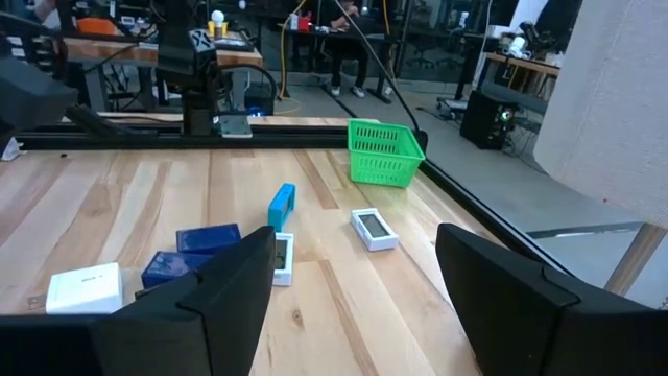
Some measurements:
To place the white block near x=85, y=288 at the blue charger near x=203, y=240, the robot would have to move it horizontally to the right in the image.
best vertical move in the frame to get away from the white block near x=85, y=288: up
